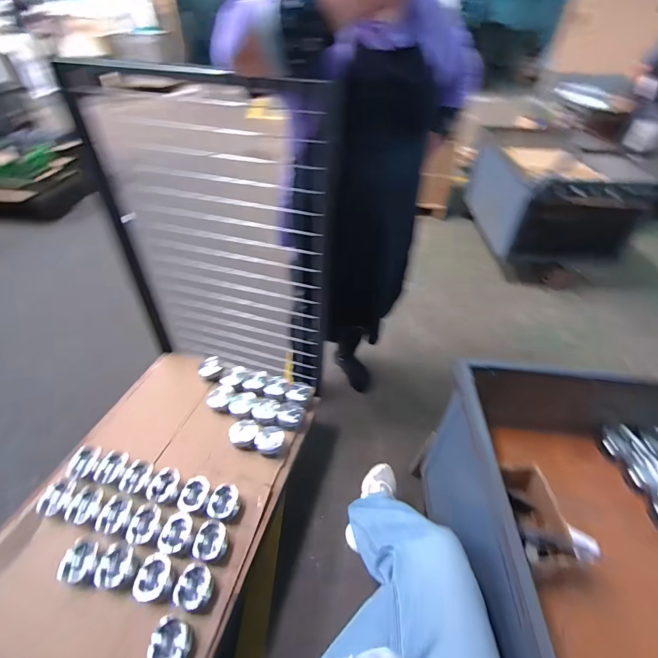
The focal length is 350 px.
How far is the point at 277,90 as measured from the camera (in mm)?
797

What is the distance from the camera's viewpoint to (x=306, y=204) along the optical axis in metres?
0.953

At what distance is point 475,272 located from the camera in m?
2.259

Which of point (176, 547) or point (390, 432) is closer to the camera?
point (176, 547)

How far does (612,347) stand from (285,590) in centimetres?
173.7

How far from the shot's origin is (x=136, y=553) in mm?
881

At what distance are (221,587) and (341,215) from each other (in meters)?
1.011

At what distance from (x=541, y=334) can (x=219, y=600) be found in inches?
69.21

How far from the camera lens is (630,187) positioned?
5.717ft

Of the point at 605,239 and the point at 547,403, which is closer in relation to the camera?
the point at 547,403

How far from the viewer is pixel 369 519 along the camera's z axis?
2.779 feet

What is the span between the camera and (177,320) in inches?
54.33

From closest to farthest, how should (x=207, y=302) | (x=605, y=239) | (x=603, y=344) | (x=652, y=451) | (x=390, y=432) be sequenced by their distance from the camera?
(x=652, y=451) < (x=207, y=302) < (x=390, y=432) < (x=603, y=344) < (x=605, y=239)

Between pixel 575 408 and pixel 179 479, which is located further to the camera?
pixel 179 479

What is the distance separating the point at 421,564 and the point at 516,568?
5.55 inches

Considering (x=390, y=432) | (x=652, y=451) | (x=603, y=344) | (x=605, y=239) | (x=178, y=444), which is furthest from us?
(x=605, y=239)

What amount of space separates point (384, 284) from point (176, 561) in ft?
3.188

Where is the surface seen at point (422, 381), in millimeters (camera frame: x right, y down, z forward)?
(395, 220, 1473)

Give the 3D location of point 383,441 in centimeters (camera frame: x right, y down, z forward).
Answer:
(22.4, 46.2, 144.0)

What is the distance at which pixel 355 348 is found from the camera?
1.623 m

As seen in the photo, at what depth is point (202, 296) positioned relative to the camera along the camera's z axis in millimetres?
1299

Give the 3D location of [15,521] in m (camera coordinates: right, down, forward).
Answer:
(-0.852, 0.524, 0.952)
